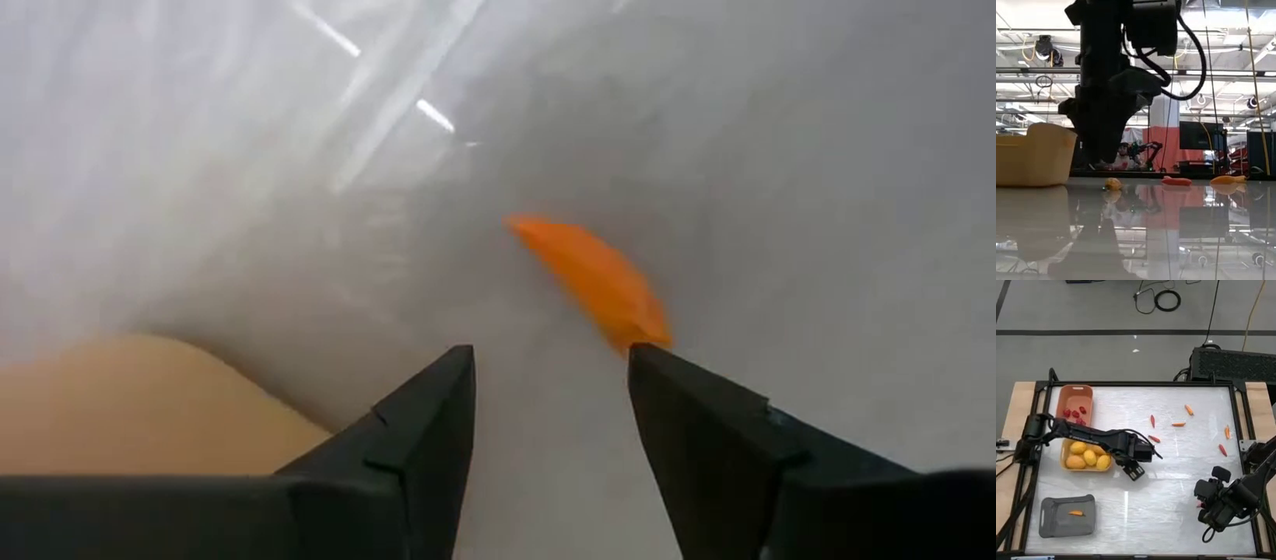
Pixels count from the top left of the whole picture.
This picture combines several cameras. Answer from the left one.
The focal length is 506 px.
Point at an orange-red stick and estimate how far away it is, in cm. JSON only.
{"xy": [593, 280], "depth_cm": 13.1}
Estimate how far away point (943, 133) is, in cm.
12.6
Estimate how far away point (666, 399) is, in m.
0.085
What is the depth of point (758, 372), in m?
0.146
